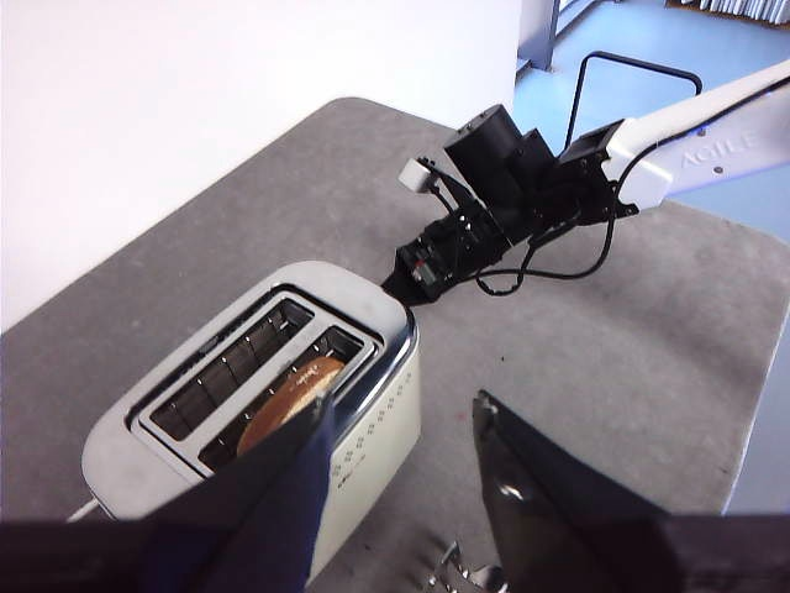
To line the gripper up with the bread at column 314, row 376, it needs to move 68 millimetres left.
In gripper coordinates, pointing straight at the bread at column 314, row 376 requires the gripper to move down.
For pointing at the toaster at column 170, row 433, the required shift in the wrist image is down.
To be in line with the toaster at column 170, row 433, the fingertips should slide 174 millimetres left.
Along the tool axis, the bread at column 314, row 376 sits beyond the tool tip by 261 millimetres.
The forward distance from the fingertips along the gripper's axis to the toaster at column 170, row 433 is 244 millimetres.
